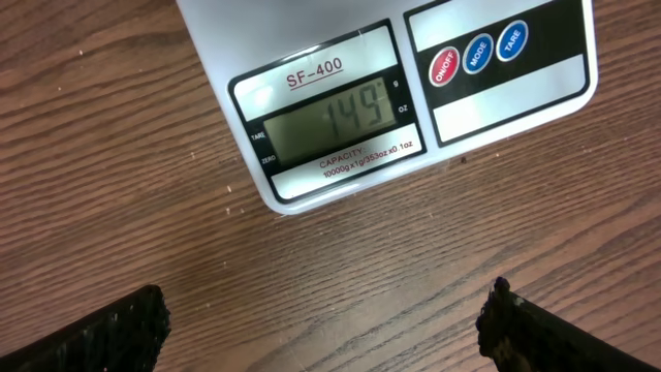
Query: Compute the distance from the fingertips to the display at x=336, y=114.
Result: My estimate: 3 in.
